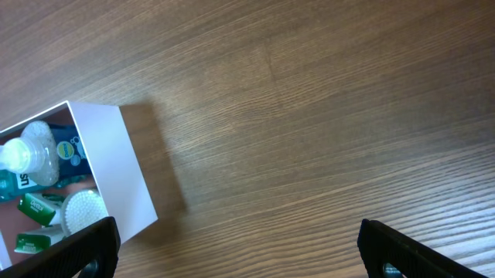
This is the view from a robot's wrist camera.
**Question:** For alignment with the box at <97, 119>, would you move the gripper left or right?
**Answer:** Left

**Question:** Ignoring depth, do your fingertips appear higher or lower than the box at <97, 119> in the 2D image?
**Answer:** Lower

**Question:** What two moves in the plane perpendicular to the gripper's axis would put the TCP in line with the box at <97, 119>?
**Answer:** 8.0 inches left, then 1.8 inches down

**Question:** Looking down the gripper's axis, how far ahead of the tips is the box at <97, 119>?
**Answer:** Approximately 9.7 inches

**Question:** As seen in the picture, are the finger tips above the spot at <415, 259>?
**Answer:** Yes

